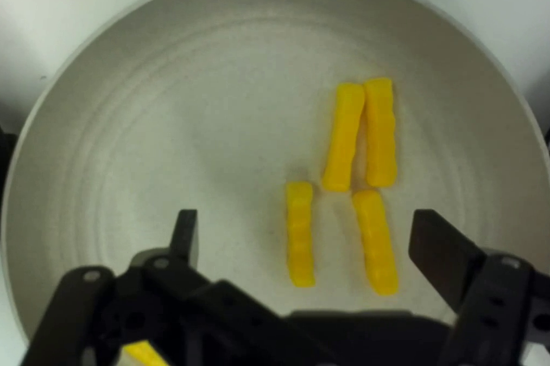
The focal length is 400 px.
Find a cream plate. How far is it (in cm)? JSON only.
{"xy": [178, 122], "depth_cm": 19.9}
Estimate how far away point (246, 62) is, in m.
0.195
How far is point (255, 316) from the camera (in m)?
0.087
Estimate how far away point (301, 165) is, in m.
0.200
